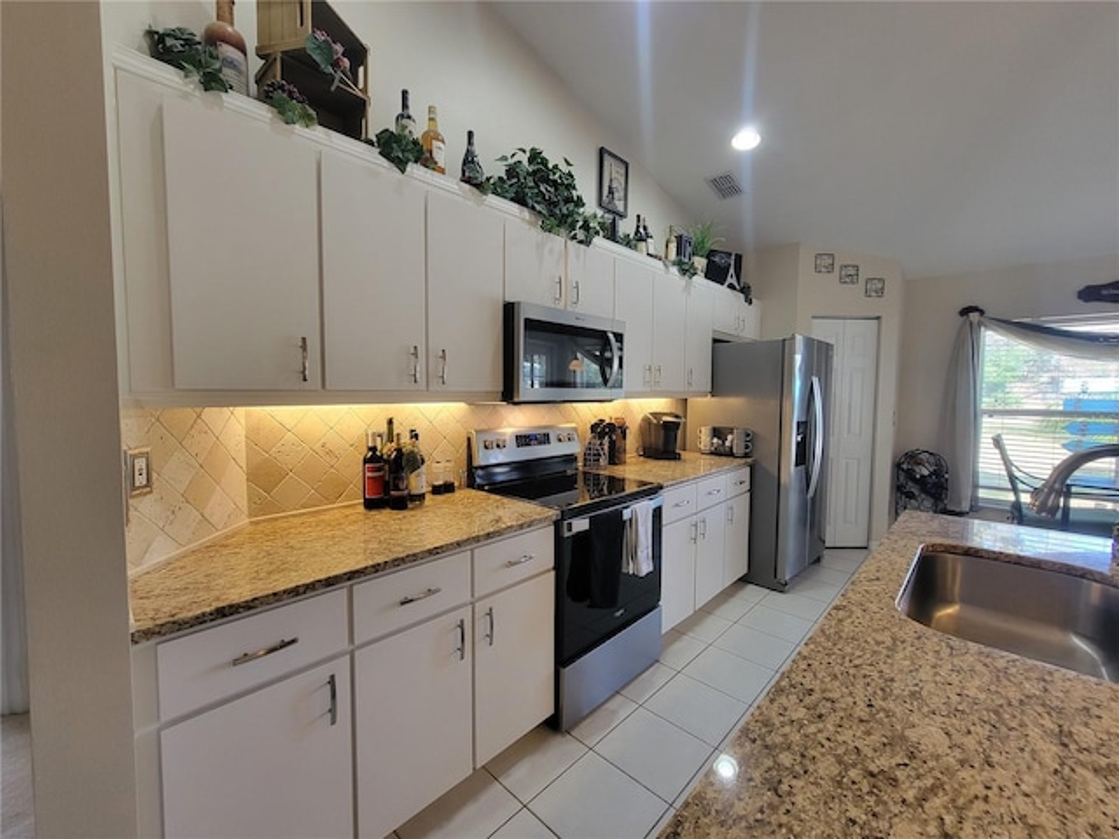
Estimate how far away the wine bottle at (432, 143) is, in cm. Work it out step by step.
Edge pixels: (427, 108), (444, 173)
Physical size ≈ 27.8 cm
Apparent size = sqrt((444 - 427)^2 + (173 - 108)^2) = 67 px
Focal length ≈ 450 px
Distance from the camera = focal length * physical size / apparent size = 450 * 27.8 / 67 = 186.7 cm
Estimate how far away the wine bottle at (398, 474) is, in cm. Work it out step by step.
Edge pixels: (399, 438), (402, 509)
Physical size ≈ 29.0 cm
Apparent size = sqrt((402 - 399)^2 + (509 - 438)^2) = 71 px
Distance from the camera = focal length * physical size / apparent size = 450 * 29.0 / 71 = 183.8 cm
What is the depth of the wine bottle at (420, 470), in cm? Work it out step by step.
Edge pixels: (415, 429), (415, 503)
Physical size ≈ 30.9 cm
Apparent size = 503 - 429 = 74 px
Distance from the camera = focal length * physical size / apparent size = 450 * 30.9 / 74 = 187.9 cm
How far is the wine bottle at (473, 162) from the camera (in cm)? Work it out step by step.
Edge pixels: (474, 131), (470, 185)
Physical size ≈ 23.1 cm
Apparent size = sqrt((474 - 470)^2 + (185 - 131)^2) = 54 px
Distance from the camera = focal length * physical size / apparent size = 450 * 23.1 / 54 = 192.5 cm
